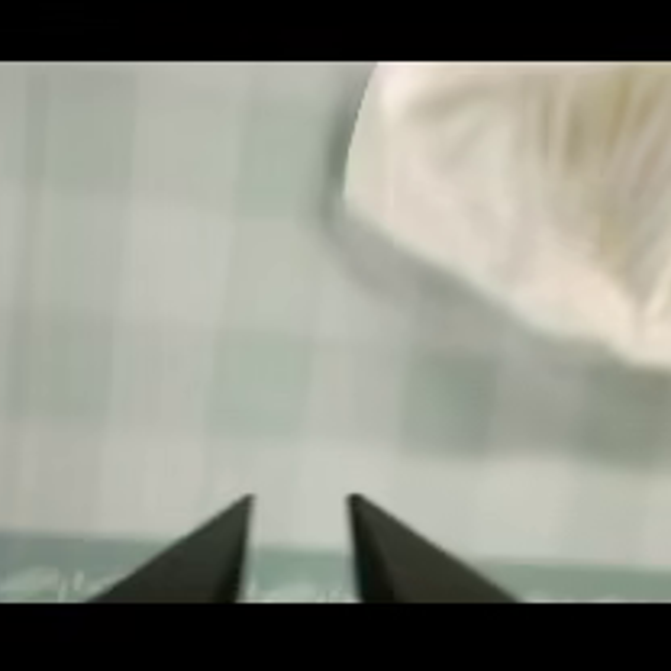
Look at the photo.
the spot at column 46, row 450 distance from lens: 11.5 inches
Distance (the spot at column 91, row 237, the spot at column 311, row 453): 5.0 inches
measured distance the spot at column 227, row 398 to the spot at column 588, row 253: 6.5 inches
